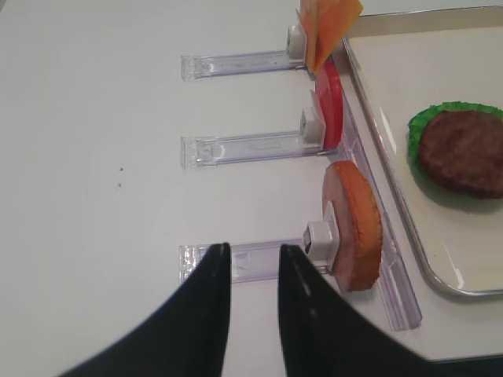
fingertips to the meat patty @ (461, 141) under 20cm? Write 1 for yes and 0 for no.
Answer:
0
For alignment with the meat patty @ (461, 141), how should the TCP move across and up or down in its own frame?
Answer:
19.0cm to the right and 3.3cm down
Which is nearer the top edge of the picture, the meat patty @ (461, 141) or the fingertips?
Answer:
the meat patty @ (461, 141)
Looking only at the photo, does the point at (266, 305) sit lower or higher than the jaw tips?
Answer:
lower
